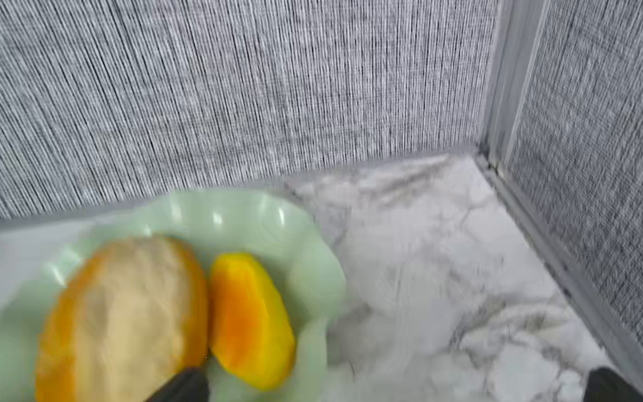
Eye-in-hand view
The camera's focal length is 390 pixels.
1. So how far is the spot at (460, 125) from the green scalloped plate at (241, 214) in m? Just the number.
0.289
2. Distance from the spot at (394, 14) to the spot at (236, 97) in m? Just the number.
0.181
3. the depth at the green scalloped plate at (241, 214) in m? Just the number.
0.361
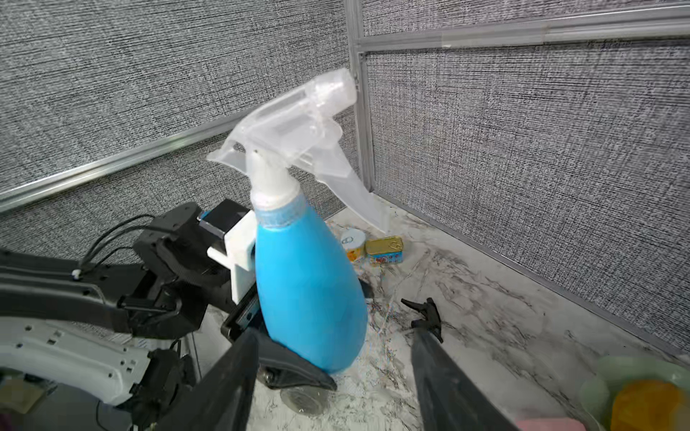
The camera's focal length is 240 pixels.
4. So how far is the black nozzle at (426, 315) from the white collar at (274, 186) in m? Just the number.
0.521
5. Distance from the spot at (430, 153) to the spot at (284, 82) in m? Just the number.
0.458
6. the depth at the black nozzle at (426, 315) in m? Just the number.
0.540
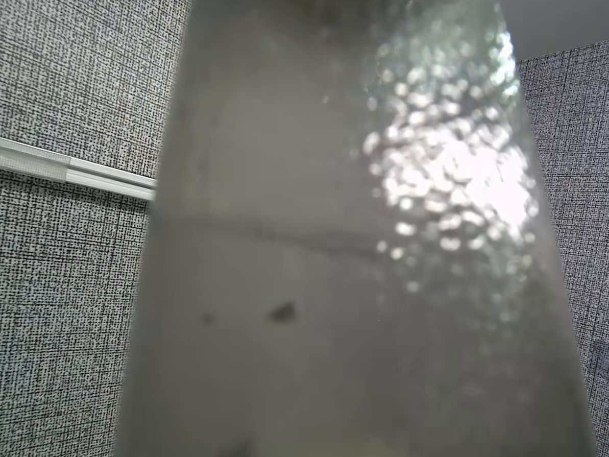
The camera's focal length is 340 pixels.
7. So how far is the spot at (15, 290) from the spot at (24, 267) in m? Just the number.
0.027
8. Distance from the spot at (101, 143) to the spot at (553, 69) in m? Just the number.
0.856
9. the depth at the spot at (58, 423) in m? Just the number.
0.510
